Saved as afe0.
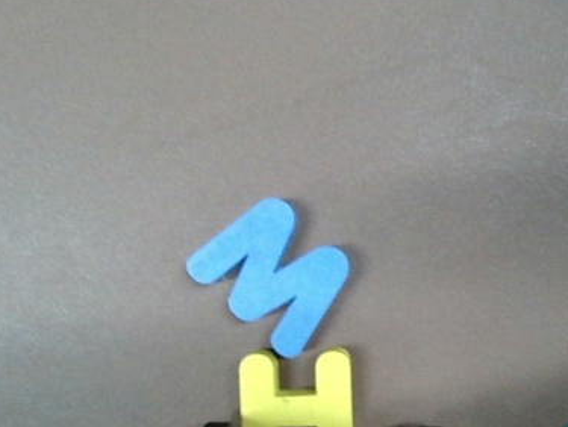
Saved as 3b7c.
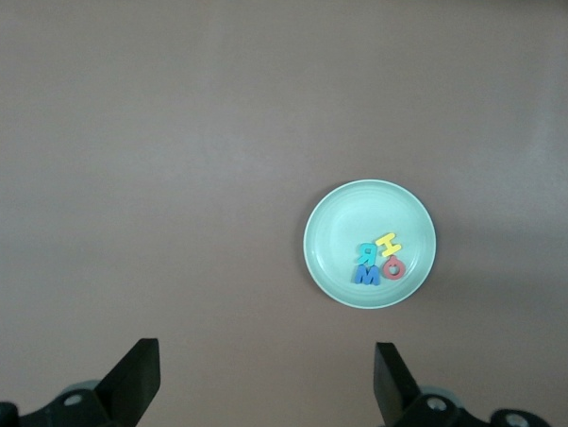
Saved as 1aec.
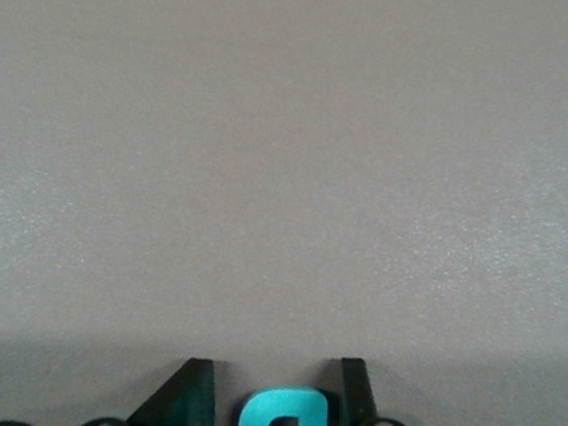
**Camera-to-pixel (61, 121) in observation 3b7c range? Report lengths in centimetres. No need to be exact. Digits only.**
63

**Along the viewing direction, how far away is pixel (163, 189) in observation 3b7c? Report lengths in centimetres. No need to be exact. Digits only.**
61

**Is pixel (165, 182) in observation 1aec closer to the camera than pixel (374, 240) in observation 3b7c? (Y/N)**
Y.

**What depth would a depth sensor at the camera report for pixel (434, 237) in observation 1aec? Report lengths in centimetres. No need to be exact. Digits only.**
17

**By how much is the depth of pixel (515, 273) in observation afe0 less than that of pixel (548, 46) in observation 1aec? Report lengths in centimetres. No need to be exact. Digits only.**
2

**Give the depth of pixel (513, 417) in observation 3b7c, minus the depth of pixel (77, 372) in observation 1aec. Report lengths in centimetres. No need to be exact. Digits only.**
-6

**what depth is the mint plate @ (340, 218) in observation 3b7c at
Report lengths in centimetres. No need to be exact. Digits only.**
58

